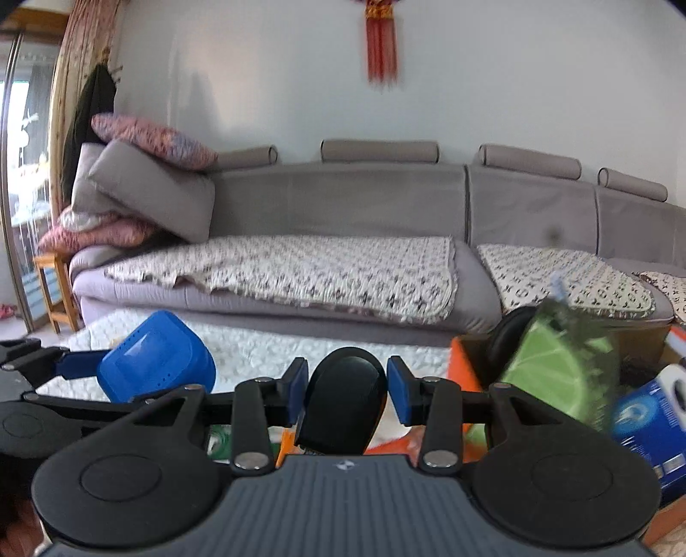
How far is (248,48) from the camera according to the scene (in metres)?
1.218

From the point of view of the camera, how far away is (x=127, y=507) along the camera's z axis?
0.117ft

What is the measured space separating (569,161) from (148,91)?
2.322 meters

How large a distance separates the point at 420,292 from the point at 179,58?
6.059ft

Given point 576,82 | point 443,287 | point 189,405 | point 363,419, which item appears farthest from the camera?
point 576,82

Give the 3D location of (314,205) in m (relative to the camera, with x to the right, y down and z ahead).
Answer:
(-0.165, -0.390, 1.381)

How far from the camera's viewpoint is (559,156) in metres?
1.151

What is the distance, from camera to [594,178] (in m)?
1.172

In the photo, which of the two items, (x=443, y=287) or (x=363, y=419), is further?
(x=443, y=287)

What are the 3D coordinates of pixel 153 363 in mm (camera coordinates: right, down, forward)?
(-103, 37, 141)

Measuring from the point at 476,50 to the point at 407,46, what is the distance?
0.327m

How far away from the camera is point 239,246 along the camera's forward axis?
3.807ft

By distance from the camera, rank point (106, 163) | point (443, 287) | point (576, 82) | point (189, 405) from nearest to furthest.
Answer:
1. point (189, 405)
2. point (443, 287)
3. point (106, 163)
4. point (576, 82)

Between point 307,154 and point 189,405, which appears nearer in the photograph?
point 189,405

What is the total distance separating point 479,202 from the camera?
1.250 m

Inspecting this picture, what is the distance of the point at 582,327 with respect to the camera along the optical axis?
169mm

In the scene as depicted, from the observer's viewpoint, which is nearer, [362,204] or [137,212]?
[137,212]

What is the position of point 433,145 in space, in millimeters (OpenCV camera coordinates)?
(352, -633, 1234)

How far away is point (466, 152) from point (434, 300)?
919 millimetres

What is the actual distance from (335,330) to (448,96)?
1166 mm

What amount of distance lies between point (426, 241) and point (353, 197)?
1.297 feet

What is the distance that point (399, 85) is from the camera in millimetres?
1210

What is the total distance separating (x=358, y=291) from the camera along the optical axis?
0.741 metres
